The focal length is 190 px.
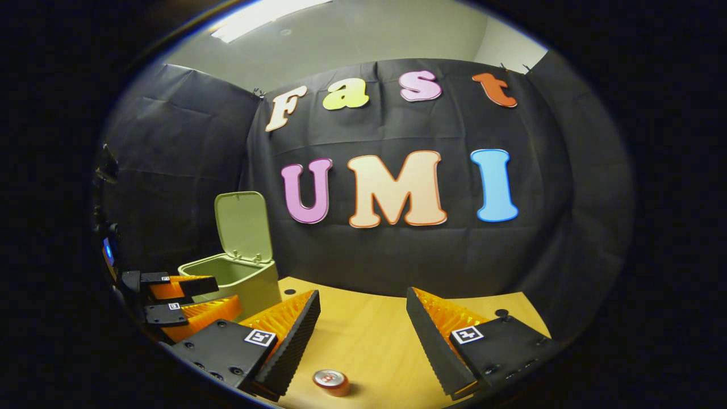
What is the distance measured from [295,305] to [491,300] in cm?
77.1

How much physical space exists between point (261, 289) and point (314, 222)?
501 mm

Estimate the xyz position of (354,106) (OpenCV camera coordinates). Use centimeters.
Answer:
(-4.7, -57.0, 75.0)

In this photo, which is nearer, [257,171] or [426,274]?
[426,274]

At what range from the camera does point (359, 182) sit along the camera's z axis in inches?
28.71

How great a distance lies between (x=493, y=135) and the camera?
54.6 centimetres

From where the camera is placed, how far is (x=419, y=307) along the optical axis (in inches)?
4.67

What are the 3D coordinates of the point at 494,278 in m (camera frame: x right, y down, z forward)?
(0.525, 0.316, 0.534)

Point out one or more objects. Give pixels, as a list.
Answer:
- strip light (267, 17)
- bin (239, 278)
- small red pop can (331, 382)

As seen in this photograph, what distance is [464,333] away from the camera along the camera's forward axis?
0.206 feet

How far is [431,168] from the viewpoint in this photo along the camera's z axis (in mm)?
639

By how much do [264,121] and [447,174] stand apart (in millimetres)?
1158

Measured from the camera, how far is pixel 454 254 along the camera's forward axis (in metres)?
0.600

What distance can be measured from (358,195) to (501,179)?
0.587 meters

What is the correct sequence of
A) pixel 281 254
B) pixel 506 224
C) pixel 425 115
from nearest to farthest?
pixel 506 224 < pixel 425 115 < pixel 281 254

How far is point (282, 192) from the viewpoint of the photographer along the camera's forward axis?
86.9cm

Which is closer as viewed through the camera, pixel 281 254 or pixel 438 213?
pixel 438 213

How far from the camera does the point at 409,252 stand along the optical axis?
0.663 meters
